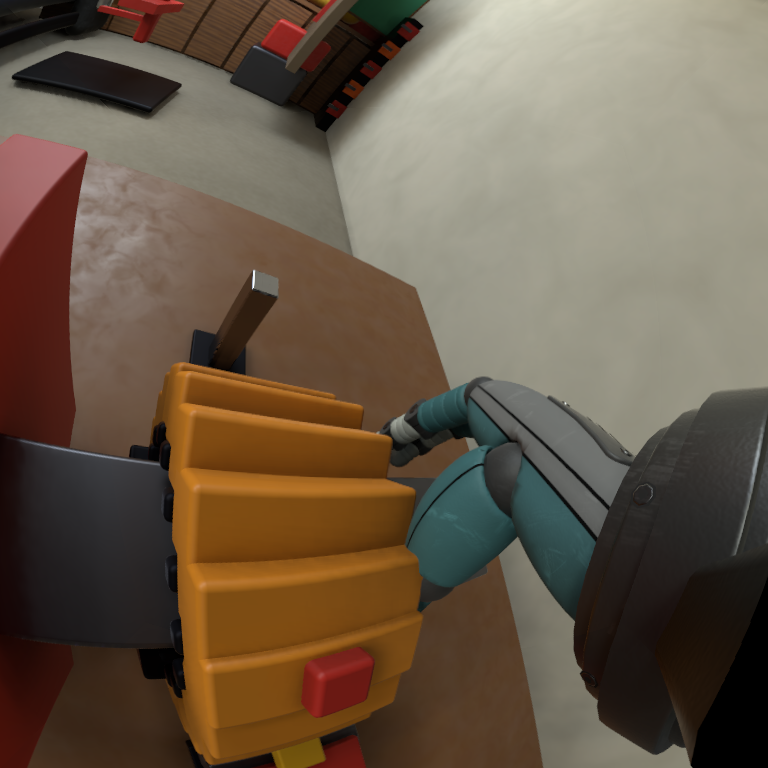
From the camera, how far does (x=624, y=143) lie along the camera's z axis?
0.959 m

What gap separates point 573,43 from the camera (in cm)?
111.7

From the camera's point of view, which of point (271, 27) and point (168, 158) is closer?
point (168, 158)

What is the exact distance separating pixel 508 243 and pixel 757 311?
40.42 inches

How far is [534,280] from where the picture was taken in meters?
1.246

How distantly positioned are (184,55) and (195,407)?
5153 mm

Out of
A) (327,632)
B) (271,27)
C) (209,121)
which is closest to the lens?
(327,632)

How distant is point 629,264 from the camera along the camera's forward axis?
3.134ft

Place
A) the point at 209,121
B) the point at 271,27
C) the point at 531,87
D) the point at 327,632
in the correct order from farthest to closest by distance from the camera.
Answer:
the point at 271,27 → the point at 209,121 → the point at 531,87 → the point at 327,632

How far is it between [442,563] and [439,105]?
2.741 metres

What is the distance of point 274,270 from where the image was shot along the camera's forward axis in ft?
1.498

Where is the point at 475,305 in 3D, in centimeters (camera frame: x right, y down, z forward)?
(39.2, -33.6, 145.0)

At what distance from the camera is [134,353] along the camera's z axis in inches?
10.60

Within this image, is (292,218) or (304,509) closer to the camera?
(304,509)

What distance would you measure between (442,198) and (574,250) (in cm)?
88.3

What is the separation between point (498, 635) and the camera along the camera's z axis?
385mm

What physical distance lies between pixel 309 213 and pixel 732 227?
2.365 metres

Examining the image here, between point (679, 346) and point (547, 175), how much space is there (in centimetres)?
92.9

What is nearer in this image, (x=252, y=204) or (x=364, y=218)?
(x=252, y=204)

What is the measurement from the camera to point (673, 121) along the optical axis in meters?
0.777

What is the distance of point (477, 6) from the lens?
181.0cm

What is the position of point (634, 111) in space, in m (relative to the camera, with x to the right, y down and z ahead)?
(1.069, -1.163, 0.907)

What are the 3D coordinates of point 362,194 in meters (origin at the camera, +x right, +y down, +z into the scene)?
(-0.163, -1.433, 2.401)
